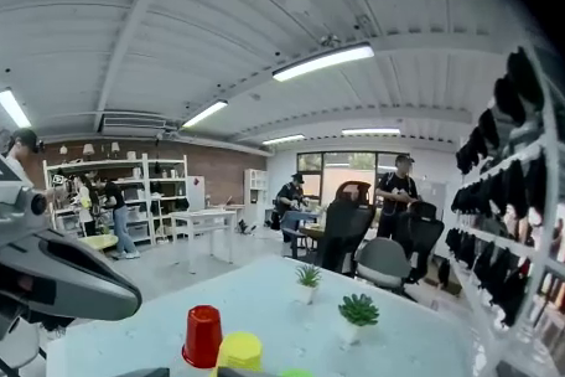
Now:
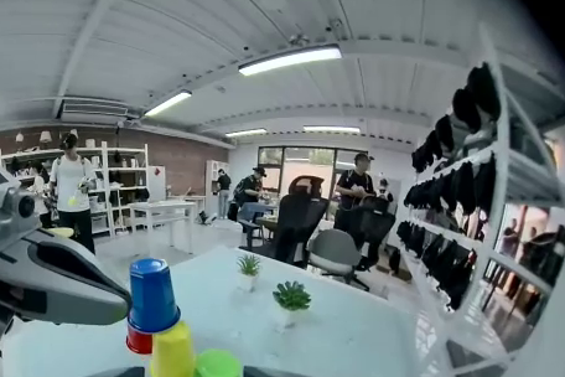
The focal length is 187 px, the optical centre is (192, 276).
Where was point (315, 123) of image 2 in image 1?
[353, 126]
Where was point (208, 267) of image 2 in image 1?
[260, 276]
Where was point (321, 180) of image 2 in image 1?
[368, 185]
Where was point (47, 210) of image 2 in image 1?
[92, 218]
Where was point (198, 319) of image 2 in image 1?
[256, 332]
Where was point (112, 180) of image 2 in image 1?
[153, 190]
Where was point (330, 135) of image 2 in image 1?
[369, 138]
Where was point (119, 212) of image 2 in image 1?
[160, 221]
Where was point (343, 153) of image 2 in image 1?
[384, 156]
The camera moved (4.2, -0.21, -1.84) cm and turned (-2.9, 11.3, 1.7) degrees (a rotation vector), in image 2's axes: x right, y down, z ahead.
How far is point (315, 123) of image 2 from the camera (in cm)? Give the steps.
Same point in image 1: (353, 126)
Lens distortion: too large to triangulate
Depth by eye ≈ 298.8 cm
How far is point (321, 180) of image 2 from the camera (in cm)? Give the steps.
Same point in image 1: (368, 185)
Lens distortion: too large to triangulate
Depth by eye ≈ 110.4 cm
